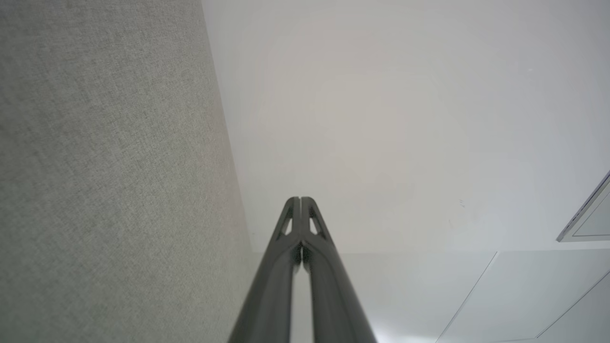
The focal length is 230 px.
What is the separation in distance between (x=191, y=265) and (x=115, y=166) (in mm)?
150

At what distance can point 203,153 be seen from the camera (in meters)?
0.30

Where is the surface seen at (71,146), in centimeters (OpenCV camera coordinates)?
(-13.9, -1.1, 13.3)

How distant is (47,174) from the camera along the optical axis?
0.393 ft

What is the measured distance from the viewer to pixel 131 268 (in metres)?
0.18

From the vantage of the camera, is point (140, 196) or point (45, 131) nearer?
point (45, 131)

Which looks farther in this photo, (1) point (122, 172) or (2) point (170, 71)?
(2) point (170, 71)

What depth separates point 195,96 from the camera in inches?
11.31

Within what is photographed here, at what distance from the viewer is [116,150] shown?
165 mm

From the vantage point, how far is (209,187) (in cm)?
31.6

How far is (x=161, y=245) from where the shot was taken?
211mm

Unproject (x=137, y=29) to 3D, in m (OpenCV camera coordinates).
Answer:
(-0.139, -0.112, 0.187)

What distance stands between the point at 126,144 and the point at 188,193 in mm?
98

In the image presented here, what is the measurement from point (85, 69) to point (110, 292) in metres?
0.15

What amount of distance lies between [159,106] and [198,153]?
81 mm

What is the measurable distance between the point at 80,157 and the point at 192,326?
23.1 cm

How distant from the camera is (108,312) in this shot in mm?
157

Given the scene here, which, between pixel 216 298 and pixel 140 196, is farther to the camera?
pixel 216 298

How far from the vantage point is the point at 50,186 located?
0.12 m

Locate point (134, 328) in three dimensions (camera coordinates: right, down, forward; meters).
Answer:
(-0.137, 0.132, 0.179)

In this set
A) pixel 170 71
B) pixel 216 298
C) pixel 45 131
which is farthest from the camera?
pixel 216 298

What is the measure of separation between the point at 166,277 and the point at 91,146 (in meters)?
0.14

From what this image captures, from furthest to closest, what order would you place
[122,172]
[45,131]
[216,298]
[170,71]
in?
[216,298], [170,71], [122,172], [45,131]
